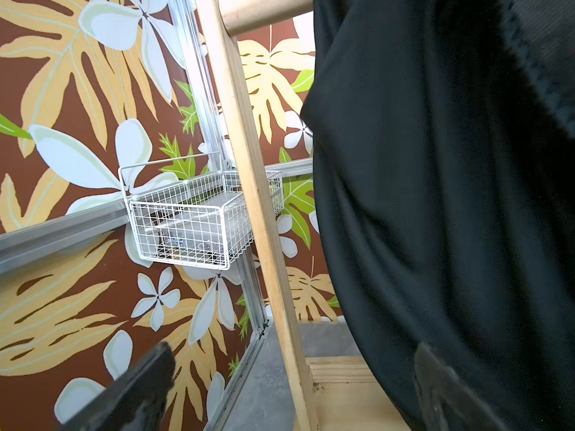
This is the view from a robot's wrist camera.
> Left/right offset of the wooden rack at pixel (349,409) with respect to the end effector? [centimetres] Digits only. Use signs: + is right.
9.9
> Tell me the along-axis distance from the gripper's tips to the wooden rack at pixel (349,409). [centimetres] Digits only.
17.9
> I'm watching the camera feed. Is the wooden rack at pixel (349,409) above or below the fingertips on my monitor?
below
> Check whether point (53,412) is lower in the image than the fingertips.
yes
